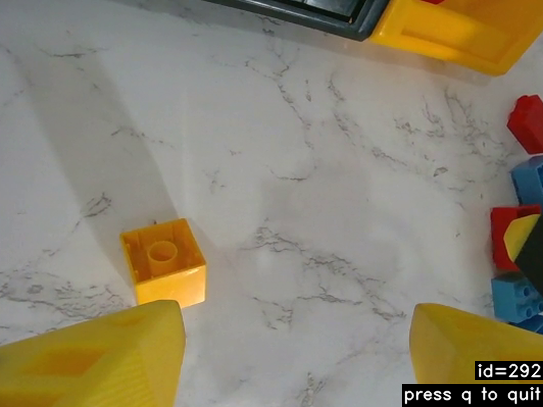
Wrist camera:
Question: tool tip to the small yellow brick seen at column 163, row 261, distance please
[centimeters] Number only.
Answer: 10.0

